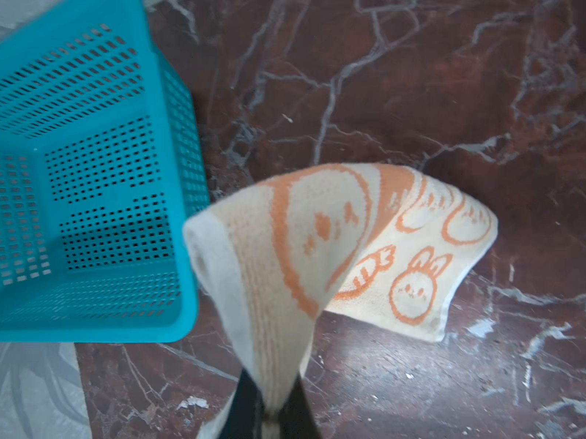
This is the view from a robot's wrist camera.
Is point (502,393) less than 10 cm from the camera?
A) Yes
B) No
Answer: B)
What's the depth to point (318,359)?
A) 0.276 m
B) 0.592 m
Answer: A)
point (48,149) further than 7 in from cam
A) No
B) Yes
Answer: B)
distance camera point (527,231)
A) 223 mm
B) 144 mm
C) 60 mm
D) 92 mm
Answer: A)
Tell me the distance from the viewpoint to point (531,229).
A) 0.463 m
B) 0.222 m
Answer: B)
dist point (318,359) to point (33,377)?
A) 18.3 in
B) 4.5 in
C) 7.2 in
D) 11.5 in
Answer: A)
